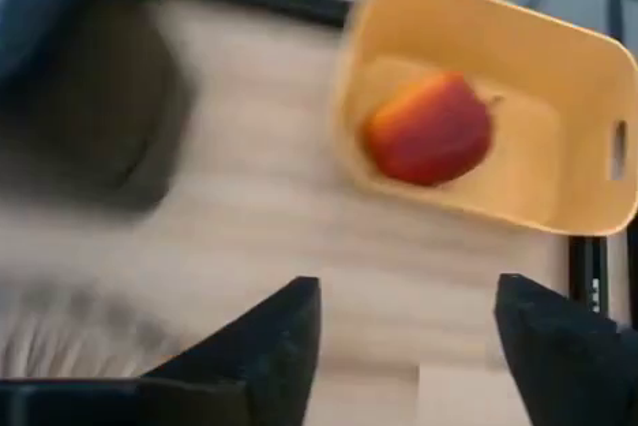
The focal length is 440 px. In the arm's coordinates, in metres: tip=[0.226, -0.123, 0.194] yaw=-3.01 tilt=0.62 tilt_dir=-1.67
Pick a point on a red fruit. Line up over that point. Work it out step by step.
Red fruit: at (428, 129)
Where the gripper would land: (340, 307)
Offset right in the picture ~ 0.049 m
Offset up in the picture ~ 0.112 m
Picture right, in the arm's axes = (cos(yaw), sin(yaw)) = (cos(-3.01), sin(-3.01)) = (-0.991, -0.131)
Picture up, in the arm's axes = (-sin(yaw), cos(yaw)) = (0.131, -0.991)
Move = offset right * picture right + offset up * picture up = 0.049 * (-0.991, -0.131) + 0.112 * (0.131, -0.991) = (-0.034, -0.117) m
Target = tip + move = (0.226, -0.123) + (-0.034, -0.117) = (0.192, -0.240) m
Distance to move = sqrt((-0.034)**2 + (-0.117)**2) = 0.122 m
Lined up already (within 0.02 m)? 0.122 >= 0.02, so no
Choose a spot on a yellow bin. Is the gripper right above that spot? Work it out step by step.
Yellow bin: at (560, 139)
Where the gripper would land: (340, 307)
Offset right in the picture ~ 0.176 m
Offset up in the picture ~ 0.134 m
Picture right, in the arm's axes = (cos(yaw), sin(yaw)) = (cos(-3.01), sin(-3.01)) = (-0.991, -0.131)
Picture up, in the arm's axes = (-sin(yaw), cos(yaw)) = (0.131, -0.991)
Move = offset right * picture right + offset up * picture up = 0.176 * (-0.991, -0.131) + 0.134 * (0.131, -0.991) = (-0.157, -0.156) m
Target = tip + move = (0.226, -0.123) + (-0.157, -0.156) = (0.069, -0.279) m
Distance to move = sqrt((-0.157)**2 + (-0.156)**2) = 0.221 m
Lined up (within 0.02 m)? 0.221 >= 0.02, so no
